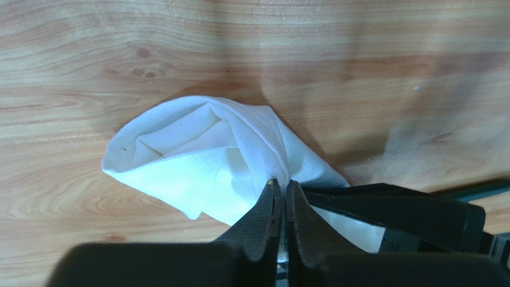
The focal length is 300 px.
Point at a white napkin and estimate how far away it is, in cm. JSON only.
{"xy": [201, 149], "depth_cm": 14.9}
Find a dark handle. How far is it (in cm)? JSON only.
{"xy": [476, 191], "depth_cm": 27.3}
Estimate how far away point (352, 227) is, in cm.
20.1
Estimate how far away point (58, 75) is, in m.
0.133
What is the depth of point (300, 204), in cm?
10.8
